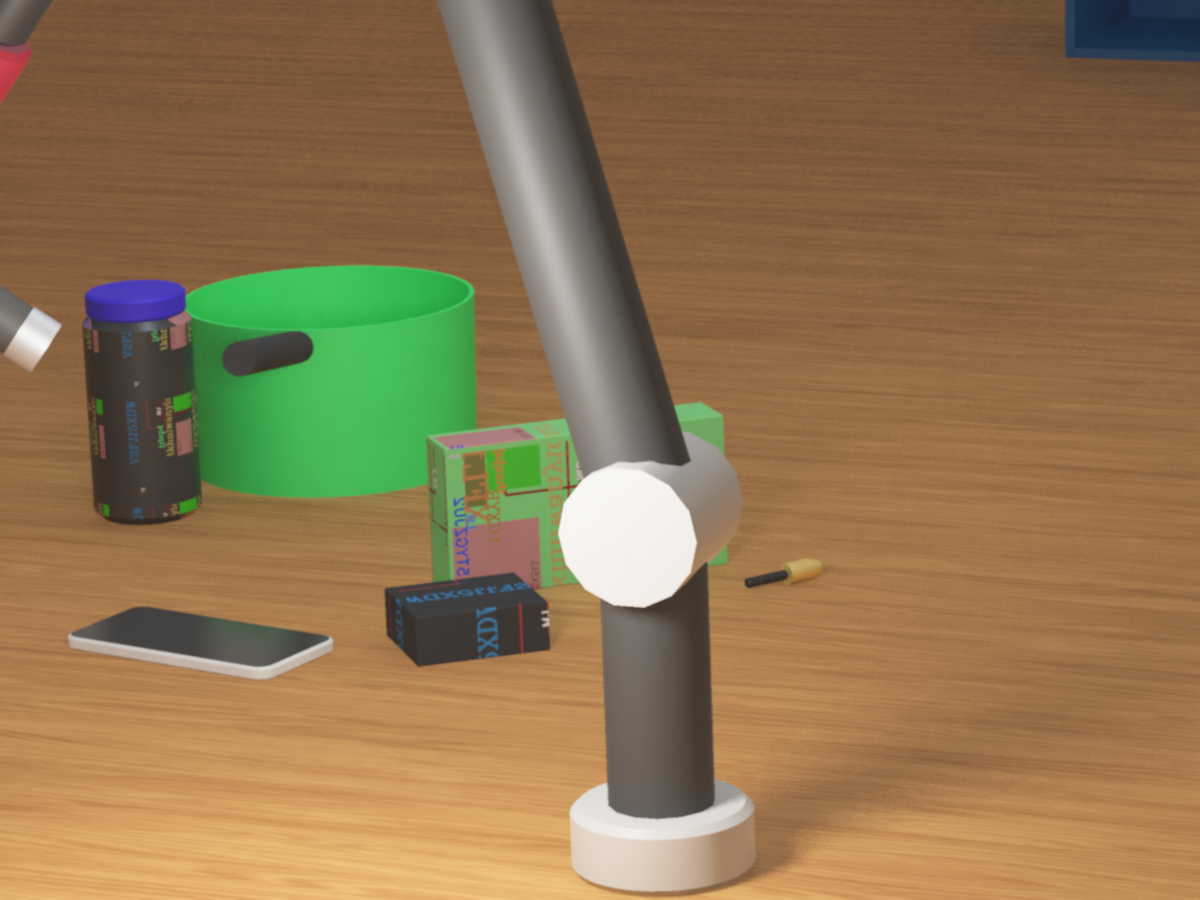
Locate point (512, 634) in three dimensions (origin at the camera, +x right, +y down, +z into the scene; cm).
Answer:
(-5.1, 10.8, 268.1)

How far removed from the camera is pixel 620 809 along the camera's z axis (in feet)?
7.525

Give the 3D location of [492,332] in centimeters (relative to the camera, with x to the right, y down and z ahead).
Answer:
(-8.2, -9.0, 350.4)

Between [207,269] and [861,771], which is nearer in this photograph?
[861,771]

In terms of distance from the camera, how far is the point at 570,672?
264.7 cm

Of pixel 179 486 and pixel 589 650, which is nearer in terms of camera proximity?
pixel 589 650

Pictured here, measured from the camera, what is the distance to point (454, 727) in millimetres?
2555

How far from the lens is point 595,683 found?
262.5 centimetres

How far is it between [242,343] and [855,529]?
0.409m

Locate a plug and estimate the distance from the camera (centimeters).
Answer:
[788, 573], 280.2 centimeters

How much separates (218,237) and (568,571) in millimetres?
1141

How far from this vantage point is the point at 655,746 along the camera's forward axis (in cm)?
227.5

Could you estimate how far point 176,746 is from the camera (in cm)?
253.9

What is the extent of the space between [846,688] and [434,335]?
0.559 meters

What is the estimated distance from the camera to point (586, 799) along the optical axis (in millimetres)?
2318

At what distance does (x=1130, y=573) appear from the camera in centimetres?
280.4

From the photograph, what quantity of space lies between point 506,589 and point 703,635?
447 mm

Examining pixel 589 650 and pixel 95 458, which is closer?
pixel 589 650

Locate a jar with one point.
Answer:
(141, 402)
